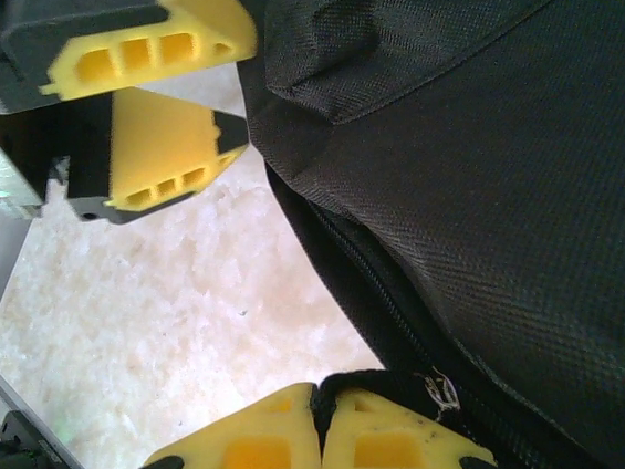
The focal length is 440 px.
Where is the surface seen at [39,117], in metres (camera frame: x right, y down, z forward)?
(-0.100, -0.043, 0.160)

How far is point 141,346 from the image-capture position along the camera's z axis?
0.376 metres

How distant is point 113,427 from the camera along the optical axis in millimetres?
368

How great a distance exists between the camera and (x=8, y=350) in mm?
526

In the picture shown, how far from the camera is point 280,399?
82 millimetres

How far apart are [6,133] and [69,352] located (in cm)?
38.0

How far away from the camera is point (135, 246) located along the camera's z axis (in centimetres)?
42.6

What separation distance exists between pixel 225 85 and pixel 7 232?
1.433 ft

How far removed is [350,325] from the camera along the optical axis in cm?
26.4

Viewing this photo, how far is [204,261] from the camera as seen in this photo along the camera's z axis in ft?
1.179

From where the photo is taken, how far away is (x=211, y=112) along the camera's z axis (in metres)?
0.192

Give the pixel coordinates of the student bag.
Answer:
[499, 141]

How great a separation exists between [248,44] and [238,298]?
217mm

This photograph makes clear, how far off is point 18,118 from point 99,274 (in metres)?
0.344

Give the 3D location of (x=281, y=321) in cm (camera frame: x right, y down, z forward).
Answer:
(-2.1, 5.9, 29.5)

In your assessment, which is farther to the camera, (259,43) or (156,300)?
(156,300)

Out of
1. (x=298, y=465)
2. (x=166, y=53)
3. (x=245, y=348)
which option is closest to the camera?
(x=298, y=465)

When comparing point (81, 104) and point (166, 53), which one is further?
point (81, 104)
